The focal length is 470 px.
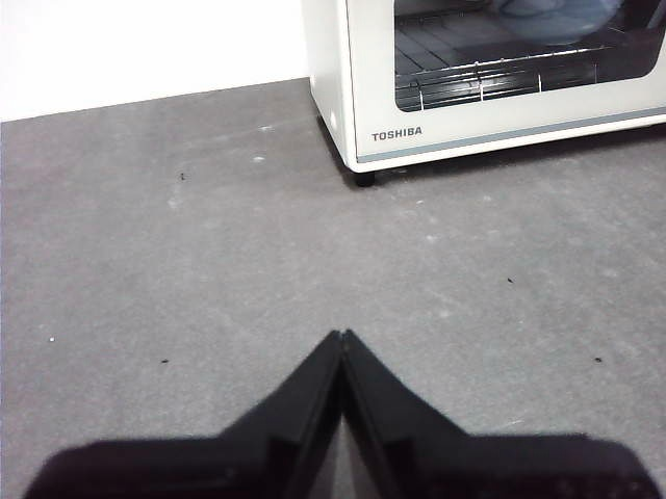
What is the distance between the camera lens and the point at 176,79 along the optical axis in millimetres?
641

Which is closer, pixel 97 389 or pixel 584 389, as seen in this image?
pixel 584 389

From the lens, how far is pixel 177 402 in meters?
0.25

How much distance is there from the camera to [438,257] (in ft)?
1.09

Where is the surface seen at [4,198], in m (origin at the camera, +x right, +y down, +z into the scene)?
(-0.318, -0.049, 0.448)

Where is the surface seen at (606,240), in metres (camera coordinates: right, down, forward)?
(0.184, -0.007, 0.331)

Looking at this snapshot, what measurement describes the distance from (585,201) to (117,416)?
0.35 metres

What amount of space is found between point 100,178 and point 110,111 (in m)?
0.20

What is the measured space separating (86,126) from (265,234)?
362 millimetres

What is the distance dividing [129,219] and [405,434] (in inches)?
14.87

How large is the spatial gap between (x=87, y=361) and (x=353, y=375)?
0.764 ft

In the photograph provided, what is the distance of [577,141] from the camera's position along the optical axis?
1.497 ft

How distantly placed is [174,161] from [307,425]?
1.491 ft

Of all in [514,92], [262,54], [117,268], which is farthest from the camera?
[262,54]

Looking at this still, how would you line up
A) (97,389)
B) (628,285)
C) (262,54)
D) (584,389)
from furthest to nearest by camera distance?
(262,54), (628,285), (97,389), (584,389)

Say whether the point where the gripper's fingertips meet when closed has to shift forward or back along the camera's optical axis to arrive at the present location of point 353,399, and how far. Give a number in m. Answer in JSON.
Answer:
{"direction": "back", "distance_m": 0.025}

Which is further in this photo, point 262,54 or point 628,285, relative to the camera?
point 262,54

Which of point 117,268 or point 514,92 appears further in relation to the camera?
point 514,92

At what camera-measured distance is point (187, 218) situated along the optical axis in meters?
0.40

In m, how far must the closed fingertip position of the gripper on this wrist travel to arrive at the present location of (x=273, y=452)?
0.07

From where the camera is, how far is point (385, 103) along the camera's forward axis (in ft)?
1.19

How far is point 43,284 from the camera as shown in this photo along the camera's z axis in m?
0.34

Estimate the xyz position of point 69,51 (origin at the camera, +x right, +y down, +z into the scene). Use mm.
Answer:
(-341, -250, 595)

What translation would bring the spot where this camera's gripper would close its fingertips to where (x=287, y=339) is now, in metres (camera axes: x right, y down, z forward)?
(-0.032, 0.023, 0.155)

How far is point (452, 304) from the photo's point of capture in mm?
292

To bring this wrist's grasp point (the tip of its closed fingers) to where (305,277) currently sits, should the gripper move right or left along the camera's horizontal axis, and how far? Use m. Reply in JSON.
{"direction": "left", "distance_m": 0.025}

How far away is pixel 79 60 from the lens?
60.3 centimetres
